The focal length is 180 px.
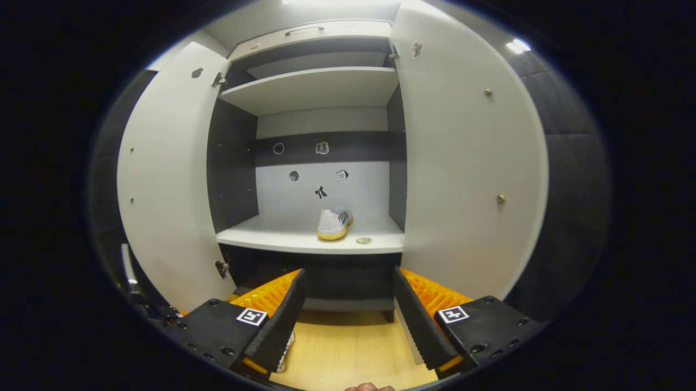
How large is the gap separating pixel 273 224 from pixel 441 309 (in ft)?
1.663

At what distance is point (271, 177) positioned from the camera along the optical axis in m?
0.599

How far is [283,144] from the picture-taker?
1.897 ft

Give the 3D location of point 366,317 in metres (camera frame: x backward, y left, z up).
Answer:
(-0.433, -0.055, -0.426)

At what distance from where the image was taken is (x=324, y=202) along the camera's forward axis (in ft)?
1.996

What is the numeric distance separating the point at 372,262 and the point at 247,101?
0.774 m

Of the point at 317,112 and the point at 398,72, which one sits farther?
the point at 317,112

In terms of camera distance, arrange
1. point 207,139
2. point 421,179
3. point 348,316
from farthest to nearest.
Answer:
point 348,316 → point 207,139 → point 421,179

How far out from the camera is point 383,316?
1.416ft

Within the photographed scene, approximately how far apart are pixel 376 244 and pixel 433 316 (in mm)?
292

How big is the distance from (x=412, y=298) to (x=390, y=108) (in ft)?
1.866

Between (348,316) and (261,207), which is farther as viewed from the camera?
(261,207)

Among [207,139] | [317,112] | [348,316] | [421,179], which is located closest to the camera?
[421,179]

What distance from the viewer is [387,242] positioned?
35.8 centimetres

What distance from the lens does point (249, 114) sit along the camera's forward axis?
1.643ft

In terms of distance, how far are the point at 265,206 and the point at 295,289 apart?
0.588 metres

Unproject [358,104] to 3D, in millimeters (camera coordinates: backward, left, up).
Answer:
(-525, -34, 380)

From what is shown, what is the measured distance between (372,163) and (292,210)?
1.137 feet

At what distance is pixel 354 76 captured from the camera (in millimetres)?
327

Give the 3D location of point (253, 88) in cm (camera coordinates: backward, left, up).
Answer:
(-32.8, 26.2, 34.6)

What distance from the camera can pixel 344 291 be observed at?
1.414ft

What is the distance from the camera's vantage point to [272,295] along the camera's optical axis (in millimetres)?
89

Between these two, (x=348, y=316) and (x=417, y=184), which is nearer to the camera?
(x=417, y=184)
